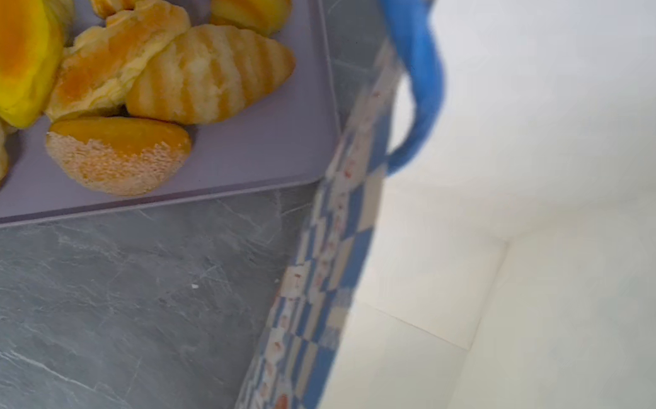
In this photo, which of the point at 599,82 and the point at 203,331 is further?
the point at 203,331

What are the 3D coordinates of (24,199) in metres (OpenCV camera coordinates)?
(-0.277, -0.007, 0.340)

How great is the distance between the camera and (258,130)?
0.381 metres

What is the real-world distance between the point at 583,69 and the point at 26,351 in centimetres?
39.8

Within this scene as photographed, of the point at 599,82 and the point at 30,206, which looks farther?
the point at 30,206

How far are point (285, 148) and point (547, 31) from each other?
26.5cm

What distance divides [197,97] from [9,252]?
21.7cm

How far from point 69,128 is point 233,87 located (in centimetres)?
13.0

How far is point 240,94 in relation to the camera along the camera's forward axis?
33.7cm

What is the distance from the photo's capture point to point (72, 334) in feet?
1.042

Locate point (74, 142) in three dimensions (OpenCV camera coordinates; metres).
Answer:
(-0.193, -0.045, 0.294)

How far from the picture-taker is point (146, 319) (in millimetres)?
329

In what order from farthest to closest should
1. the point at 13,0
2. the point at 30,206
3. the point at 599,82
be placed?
1. the point at 30,206
2. the point at 13,0
3. the point at 599,82

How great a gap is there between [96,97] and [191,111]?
8.4cm

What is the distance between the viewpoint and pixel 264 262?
13.90 inches

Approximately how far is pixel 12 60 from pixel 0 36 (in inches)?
0.90

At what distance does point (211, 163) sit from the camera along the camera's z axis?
369 mm

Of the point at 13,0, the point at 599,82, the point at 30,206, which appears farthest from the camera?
the point at 30,206

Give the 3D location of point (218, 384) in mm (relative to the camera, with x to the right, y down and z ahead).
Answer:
(-90, 139, 324)

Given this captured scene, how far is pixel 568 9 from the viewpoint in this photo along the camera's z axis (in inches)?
4.96

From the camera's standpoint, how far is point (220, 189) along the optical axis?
36.4cm

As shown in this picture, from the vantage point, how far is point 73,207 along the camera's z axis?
0.344 m

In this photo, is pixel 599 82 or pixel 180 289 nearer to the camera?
pixel 599 82
